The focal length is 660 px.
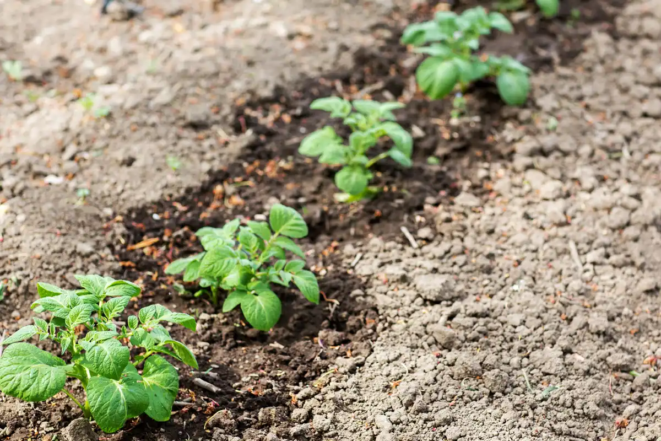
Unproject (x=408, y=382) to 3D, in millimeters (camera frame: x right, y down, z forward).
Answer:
(315, 655, 2648)

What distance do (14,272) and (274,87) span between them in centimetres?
190

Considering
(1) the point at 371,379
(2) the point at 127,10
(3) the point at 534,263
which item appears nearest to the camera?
(1) the point at 371,379

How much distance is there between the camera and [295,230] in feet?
9.40

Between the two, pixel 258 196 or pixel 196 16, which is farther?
pixel 196 16

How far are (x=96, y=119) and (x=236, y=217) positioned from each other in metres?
1.06

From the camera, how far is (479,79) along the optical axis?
13.8ft

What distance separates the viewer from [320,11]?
4.67 m

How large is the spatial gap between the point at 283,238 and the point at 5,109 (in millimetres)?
2142

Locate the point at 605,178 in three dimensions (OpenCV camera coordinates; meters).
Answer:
(1.54, -0.24, 3.67)

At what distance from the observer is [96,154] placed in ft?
11.7

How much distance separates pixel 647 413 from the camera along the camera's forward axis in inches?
103

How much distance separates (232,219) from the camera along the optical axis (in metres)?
3.40

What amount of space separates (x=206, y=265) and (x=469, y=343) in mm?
1162

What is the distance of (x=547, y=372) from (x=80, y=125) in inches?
109

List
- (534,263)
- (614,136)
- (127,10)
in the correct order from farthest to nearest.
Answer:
(127,10) > (614,136) > (534,263)

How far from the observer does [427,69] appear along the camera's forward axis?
3.83 meters

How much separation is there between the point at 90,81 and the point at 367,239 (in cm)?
210

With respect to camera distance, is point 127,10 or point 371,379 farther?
point 127,10

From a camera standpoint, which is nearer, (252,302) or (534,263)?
(252,302)

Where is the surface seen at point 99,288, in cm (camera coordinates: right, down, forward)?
(-84, 25, 238)

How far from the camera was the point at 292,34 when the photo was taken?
443 centimetres

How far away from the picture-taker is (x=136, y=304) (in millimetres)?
2918
